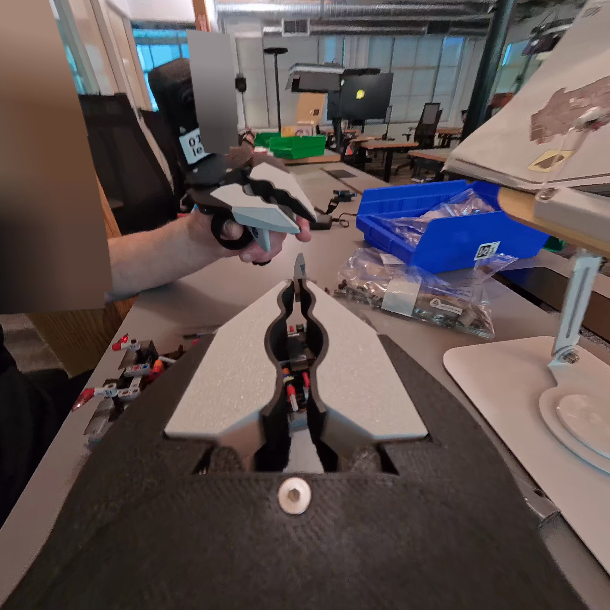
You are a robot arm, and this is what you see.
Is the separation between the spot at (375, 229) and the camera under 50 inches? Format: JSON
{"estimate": true}
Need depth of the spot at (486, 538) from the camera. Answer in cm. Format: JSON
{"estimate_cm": 4.5}
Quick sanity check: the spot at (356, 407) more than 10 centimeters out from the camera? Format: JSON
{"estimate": false}
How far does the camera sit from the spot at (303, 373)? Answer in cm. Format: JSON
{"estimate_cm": 25.5}
